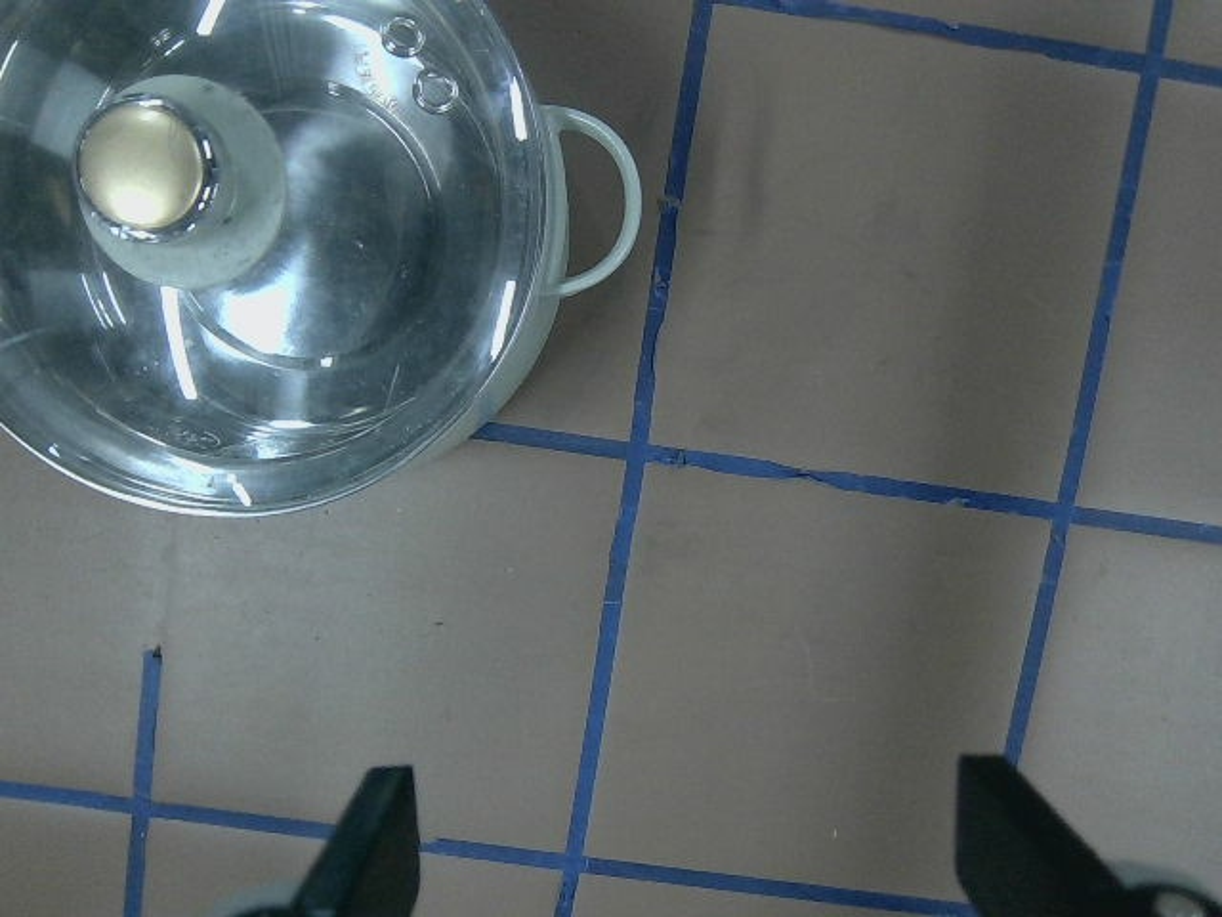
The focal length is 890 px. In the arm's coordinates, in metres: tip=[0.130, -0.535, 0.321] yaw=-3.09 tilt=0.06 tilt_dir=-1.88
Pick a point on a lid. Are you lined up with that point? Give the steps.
Lid: at (273, 205)
Where the gripper would land: (627, 530)
Error right in the image ≈ -0.119 m
Error up in the image ≈ 0.137 m
Image right, in the arm's axes = (cos(yaw), sin(yaw)) = (cos(-3.09), sin(-3.09)) = (-0.999, -0.052)
Image up, in the arm's axes = (-sin(yaw), cos(yaw)) = (0.052, -0.999)
Move = error right × image right + error up × image up = -0.119 × (-0.999, -0.052) + 0.137 × (0.052, -0.999) = (0.126, -0.131) m
Goal = tip + move = (0.130, -0.535) + (0.126, -0.131) = (0.256, -0.666) m
Distance to move = √(0.126² + (-0.131)²) = 0.182 m
Lined up (within 0.02 m)? 0.182 ≥ 0.02, so no
